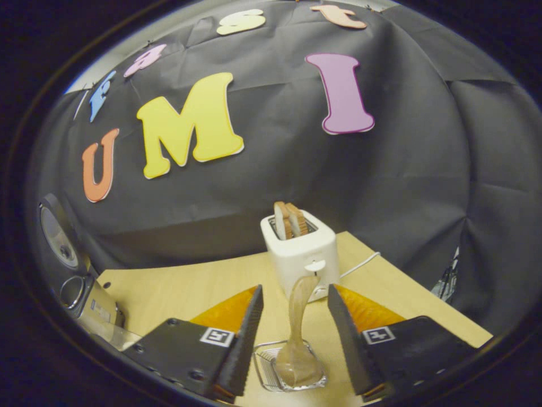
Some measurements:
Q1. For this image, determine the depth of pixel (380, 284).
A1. Its depth is about 30.6 cm.

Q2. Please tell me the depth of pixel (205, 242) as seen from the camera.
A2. The camera is 54.2 cm from pixel (205, 242).

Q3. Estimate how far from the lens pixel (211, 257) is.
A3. Its depth is about 56.3 cm.

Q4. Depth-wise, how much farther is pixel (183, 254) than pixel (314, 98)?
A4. by 15.8 cm

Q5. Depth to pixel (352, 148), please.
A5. It's about 44.5 cm away.

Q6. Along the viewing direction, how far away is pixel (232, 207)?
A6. 50.7 cm or so.

